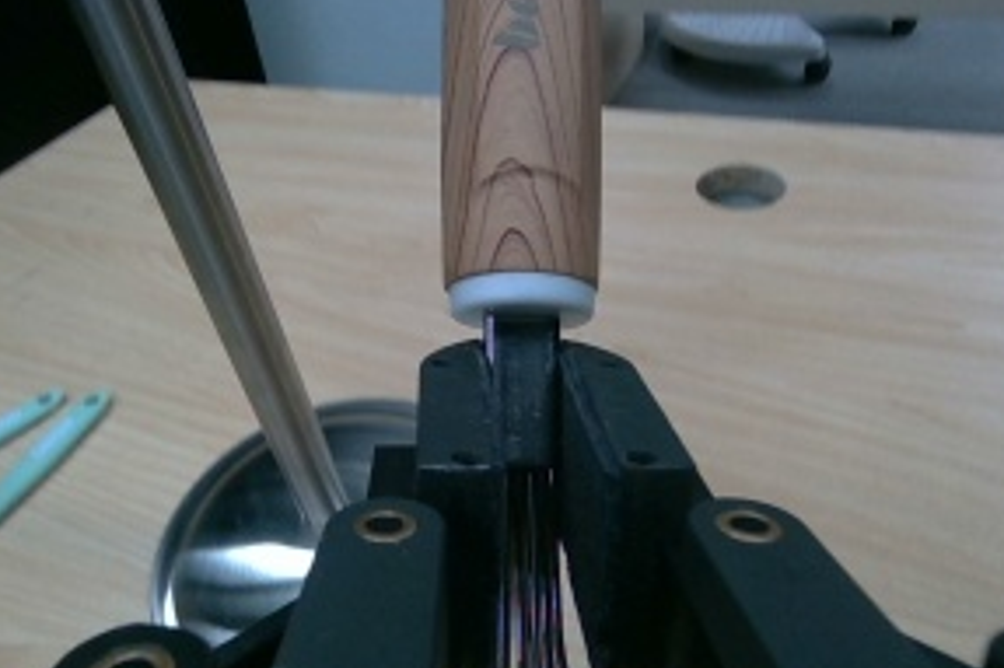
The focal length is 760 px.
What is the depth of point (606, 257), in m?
0.41
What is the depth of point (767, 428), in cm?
30.7
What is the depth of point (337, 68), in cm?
174.8
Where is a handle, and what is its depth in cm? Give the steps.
Pixel: (522, 71)
Endpoints: (446, 131), (596, 131)
Span in pixels = 596 - 446 = 150 px
Physical span ≈ 2.2 cm
Distance = focal length · physical span / span in pixels = 760 · 2.2 / 150 = 11.1 cm
